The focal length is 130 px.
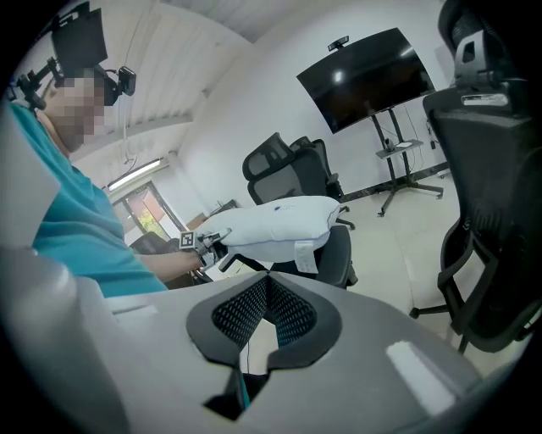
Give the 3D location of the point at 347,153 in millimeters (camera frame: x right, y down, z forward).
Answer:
(1002, -778, 1425)

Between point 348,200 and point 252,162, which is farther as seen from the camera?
point 348,200

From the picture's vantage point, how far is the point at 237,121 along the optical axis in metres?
1.792

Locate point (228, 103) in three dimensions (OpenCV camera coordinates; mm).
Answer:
(-696, -1804, 1653)

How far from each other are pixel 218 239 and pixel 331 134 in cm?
174.6

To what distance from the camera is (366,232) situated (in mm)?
1133

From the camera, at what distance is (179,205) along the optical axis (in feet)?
10.227

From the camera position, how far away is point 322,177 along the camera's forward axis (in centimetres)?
59.1

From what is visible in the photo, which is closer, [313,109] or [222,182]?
[313,109]

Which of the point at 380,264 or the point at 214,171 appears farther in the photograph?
the point at 214,171

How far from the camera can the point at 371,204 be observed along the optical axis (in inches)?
55.21

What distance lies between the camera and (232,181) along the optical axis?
2572 mm

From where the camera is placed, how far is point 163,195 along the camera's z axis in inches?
113.27

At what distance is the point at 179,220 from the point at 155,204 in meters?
0.907

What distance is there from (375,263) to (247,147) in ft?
7.500

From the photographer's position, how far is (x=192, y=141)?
94.90 inches

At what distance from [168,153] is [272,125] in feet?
10.081
